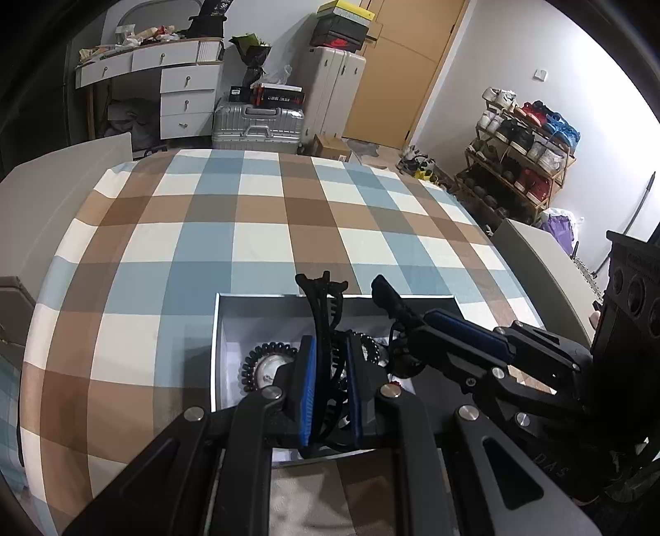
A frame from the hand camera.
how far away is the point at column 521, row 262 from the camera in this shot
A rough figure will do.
41cm.
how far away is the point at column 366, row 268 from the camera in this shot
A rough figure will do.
28cm.
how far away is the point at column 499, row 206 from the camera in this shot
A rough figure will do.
126cm.
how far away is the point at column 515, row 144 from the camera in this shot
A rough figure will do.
99cm.
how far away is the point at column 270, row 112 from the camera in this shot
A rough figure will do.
104cm.
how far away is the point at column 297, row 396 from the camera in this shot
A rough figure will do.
8cm.
